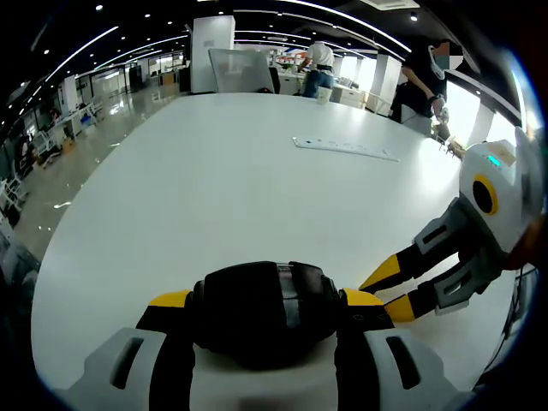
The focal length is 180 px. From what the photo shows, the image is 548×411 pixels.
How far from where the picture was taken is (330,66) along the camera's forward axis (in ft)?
5.764

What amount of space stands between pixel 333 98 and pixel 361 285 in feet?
10.244

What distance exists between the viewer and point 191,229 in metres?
0.183

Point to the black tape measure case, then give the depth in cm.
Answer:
(266, 311), 7.1 cm

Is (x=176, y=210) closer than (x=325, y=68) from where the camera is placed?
Yes

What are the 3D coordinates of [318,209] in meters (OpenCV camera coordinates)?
(0.060, -0.001, 0.223)

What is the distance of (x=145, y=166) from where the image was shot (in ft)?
0.848

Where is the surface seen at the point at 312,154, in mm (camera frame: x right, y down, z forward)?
(78, -106, 326)

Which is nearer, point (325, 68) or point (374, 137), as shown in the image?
point (374, 137)

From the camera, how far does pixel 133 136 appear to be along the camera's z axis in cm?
35.8

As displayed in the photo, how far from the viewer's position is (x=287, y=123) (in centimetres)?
43.8

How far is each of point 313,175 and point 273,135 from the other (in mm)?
154

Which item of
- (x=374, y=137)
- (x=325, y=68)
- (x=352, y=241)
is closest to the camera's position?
(x=352, y=241)

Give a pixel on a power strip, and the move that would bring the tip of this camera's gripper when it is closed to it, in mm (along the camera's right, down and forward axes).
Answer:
(344, 148), offset (163, -198, 253)

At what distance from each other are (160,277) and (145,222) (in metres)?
0.079

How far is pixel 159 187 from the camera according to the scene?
22.4 centimetres

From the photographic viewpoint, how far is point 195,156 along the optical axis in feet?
0.941

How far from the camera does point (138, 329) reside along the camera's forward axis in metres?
0.051

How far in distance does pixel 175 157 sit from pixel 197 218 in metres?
0.158
